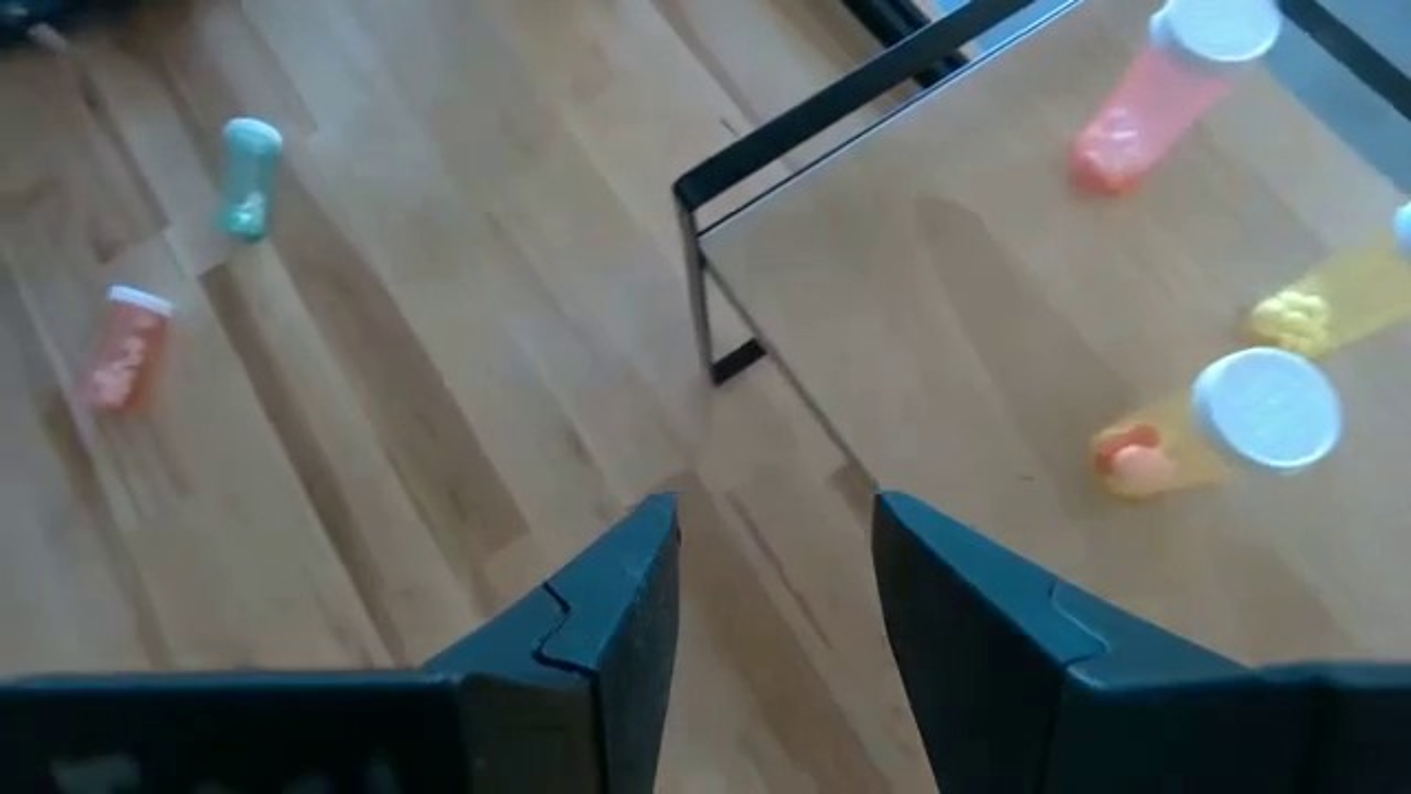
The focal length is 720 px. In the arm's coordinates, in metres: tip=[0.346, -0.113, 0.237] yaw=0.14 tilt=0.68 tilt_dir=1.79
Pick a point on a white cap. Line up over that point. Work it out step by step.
White cap: at (1266, 404)
Going straight down, the gripper lands at: (775, 597)
Gap right in the picture ≈ 0.103 m
Gap up in the picture ≈ 0.029 m
Picture right, in the arm's axes = (cos(yaw), sin(yaw)) = (cos(0.14), sin(0.14)) = (0.990, 0.140)
Picture up, in the arm's axes = (-sin(yaw), cos(yaw)) = (-0.140, 0.990)
Move = gap right * picture right + gap up * picture up = 0.103 * (0.990, 0.140) + 0.029 * (-0.140, 0.990) = (0.098, 0.043) m
New position = tip + move = (0.346, -0.113) + (0.098, 0.043) = (0.444, -0.070) m
Distance to move = sqrt(0.098^2 + 0.043^2) = 0.107 m
Lined up before moving (within 0.02 m)? 0.107 >= 0.02, so no
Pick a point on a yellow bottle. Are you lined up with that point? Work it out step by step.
Yellow bottle: at (1350, 298)
Going straight down, the gripper lands at: (775, 597)
Gap right in the picture ≈ 0.158 m
Gap up in the picture ≈ 0.070 m
Picture right, in the arm's axes = (cos(yaw), sin(yaw)) = (cos(0.14), sin(0.14)) = (0.990, 0.140)
Picture up, in the arm's axes = (-sin(yaw), cos(yaw)) = (-0.140, 0.990)
Move = gap right * picture right + gap up * picture up = 0.158 * (0.990, 0.140) + 0.070 * (-0.140, 0.990) = (0.147, 0.091) m
New position = tip + move = (0.346, -0.113) + (0.147, 0.091) = (0.493, -0.022) m
Distance to move = sqrt(0.147^2 + 0.091^2) = 0.173 m
Lined up (within 0.02 m)? 0.173 >= 0.02, so no
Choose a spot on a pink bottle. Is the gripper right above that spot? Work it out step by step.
Pink bottle: at (1143, 120)
Going straight down, the gripper lands at: (775, 597)
Gap right in the picture ≈ 0.108 m
Gap up in the picture ≈ 0.124 m
Picture right, in the arm's axes = (cos(yaw), sin(yaw)) = (cos(0.14), sin(0.14)) = (0.990, 0.140)
Picture up, in the arm's axes = (-sin(yaw), cos(yaw)) = (-0.140, 0.990)
Move = gap right * picture right + gap up * picture up = 0.108 * (0.990, 0.140) + 0.124 * (-0.140, 0.990) = (0.090, 0.138) m
New position = tip + move = (0.346, -0.113) + (0.090, 0.138) = (0.436, 0.025) m
Distance to move = sqrt(0.090^2 + 0.138^2) = 0.165 m
Lined up (within 0.02 m)? 0.165 >= 0.02, so no
